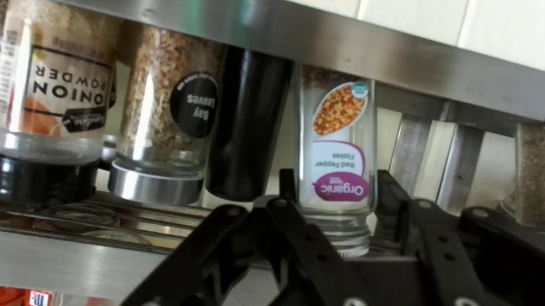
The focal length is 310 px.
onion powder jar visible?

Yes.

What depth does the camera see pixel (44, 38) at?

129mm.

